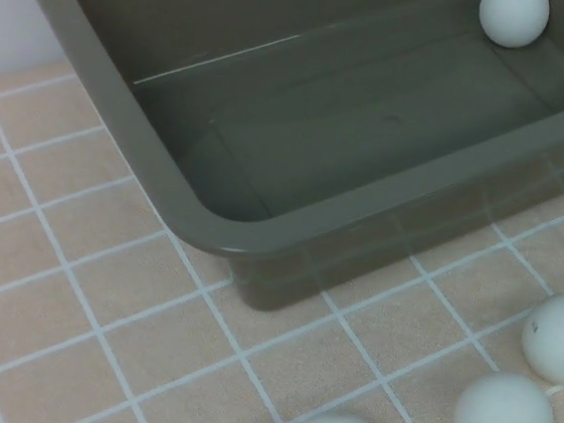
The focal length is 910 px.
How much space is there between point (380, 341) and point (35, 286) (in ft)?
0.493

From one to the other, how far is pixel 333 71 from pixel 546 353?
0.745 feet

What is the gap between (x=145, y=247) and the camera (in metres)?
0.426

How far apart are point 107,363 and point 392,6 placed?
0.285 m

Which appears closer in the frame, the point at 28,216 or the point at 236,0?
the point at 28,216

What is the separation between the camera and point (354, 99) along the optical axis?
0.506 metres

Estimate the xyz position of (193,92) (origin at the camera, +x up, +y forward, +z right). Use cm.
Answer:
(6.3, 50.5, -4.6)

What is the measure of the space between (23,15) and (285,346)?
236mm

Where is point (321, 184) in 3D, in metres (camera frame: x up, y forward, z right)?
(0.014, 0.459, 0.020)

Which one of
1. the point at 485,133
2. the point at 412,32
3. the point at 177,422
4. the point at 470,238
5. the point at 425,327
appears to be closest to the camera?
the point at 177,422

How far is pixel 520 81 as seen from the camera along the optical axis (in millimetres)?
522

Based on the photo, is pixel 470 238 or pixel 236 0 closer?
pixel 470 238

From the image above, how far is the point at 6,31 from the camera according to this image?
0.506 meters

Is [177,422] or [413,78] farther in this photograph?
[413,78]

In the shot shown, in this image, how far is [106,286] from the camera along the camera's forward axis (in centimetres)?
41.0

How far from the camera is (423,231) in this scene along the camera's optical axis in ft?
1.305

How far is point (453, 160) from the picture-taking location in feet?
1.120

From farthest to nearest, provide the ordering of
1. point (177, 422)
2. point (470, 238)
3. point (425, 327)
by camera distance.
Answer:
point (470, 238) > point (425, 327) > point (177, 422)

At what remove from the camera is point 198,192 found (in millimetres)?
453

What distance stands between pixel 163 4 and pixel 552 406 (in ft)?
0.925

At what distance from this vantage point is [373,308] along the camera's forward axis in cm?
40.5

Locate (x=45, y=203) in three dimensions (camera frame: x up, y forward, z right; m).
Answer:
(0.003, 0.443, -0.108)

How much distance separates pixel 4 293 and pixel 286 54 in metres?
0.213
